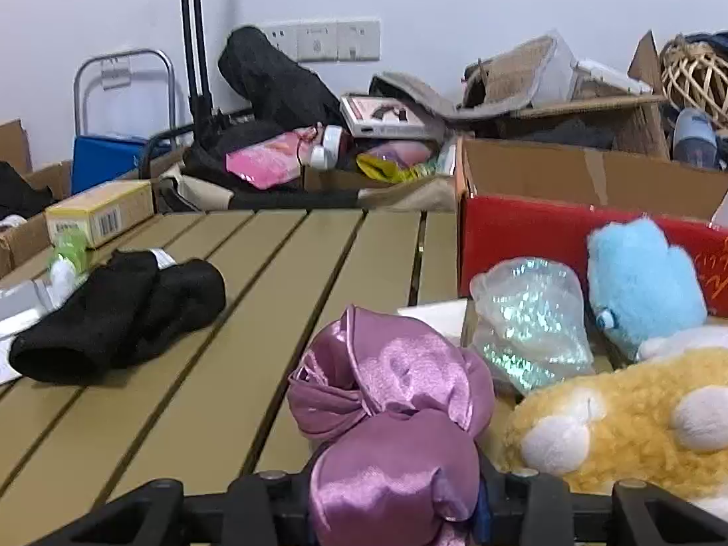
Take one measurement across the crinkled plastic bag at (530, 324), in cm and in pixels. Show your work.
Actual size ≈ 5.9 cm
Edge pixels: (463, 338), (583, 315)
Size in pixels = √((583 - 463)² + (338 - 315)²) = 122 px
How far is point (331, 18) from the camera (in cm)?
88.0
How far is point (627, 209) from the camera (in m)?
0.49
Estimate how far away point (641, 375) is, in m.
0.15
